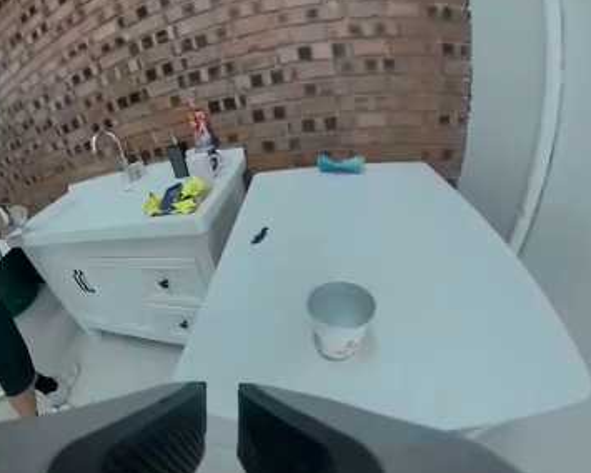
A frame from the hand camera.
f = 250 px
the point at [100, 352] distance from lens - 101.5 centimetres
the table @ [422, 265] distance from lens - 46.1 centimetres
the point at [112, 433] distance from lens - 4.5 centimetres
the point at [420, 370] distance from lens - 29.9 centimetres
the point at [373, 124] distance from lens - 90.8 centimetres
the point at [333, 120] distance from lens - 90.5 centimetres
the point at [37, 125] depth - 80.8 centimetres
